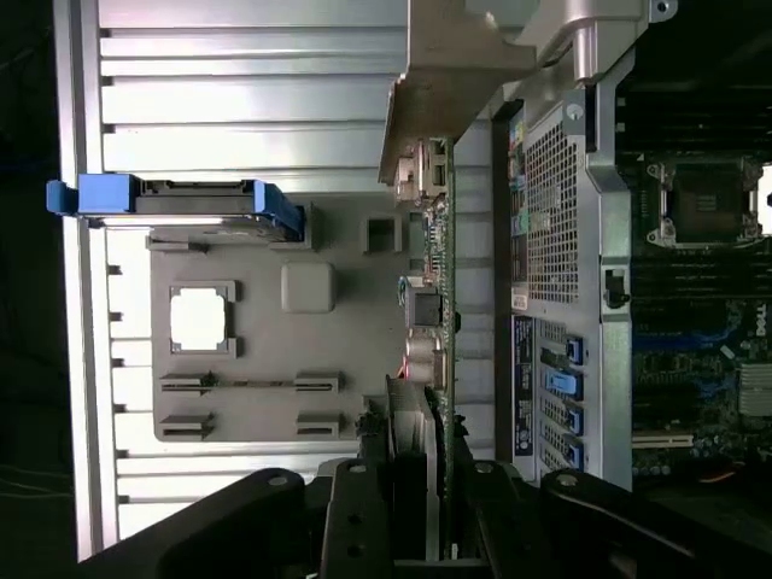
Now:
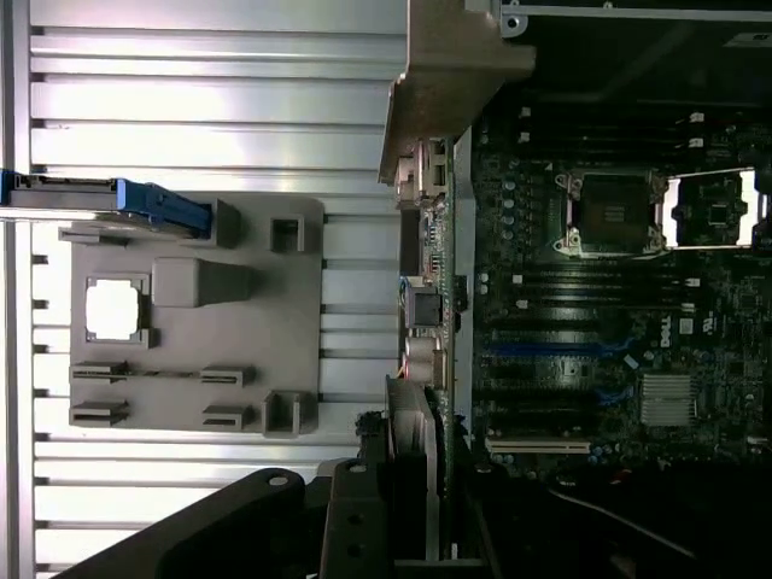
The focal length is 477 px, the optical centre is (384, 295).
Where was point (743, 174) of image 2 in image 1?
out of view
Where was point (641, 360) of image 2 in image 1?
[737, 349]
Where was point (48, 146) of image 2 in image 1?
[118, 152]
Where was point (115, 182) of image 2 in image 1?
[248, 184]
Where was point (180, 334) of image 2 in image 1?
[267, 342]
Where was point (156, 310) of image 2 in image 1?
[241, 318]
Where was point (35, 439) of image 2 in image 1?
[117, 456]
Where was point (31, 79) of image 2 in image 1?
[101, 82]
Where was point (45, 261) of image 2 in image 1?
[118, 271]
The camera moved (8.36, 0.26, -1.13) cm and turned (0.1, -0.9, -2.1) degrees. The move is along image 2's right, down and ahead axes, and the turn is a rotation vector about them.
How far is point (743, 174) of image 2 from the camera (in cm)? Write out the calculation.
In image 1: out of view, so can't triangulate
Estimated depth ≈ 35.5 cm
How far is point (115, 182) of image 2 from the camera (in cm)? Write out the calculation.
In image 1: (248, 184)
Lens distortion: small
Corrected for the turn = (248, 184) rotated by (-0.1, 0.9, 2.1) degrees = (260, 181)
Disparity in x = 260 - 115 = 145 px
Pixels from centre = 260 - 384 = -124 px
Depth = (focal length × move right - pixels from centre × move ahead) / disparity = (477 × 8.36 - (-124) × (-1.13)) / 145 = (3987.72 - 140.12) / 145 = 3847.6 / 145 = 26.5 cm
